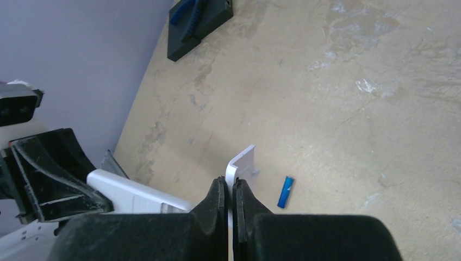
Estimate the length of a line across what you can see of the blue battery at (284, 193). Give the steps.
Physical size ~ 4.4 cm
Endpoints: (280, 207), (290, 176)
Size in pixels = sqrt((290 - 280)**2 + (207 - 176)**2) = 33 px
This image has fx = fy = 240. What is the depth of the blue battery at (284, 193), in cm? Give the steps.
Distance from the camera = focal length * physical size / size in pixels = 240 * 4.4 / 33 = 32.0 cm
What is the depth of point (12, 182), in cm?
25.9
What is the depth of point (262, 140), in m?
0.370
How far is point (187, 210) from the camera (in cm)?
25.0
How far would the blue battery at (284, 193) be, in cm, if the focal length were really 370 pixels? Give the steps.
Distance from the camera = focal length * physical size / size in pixels = 370 * 4.4 / 33 = 49.3 cm
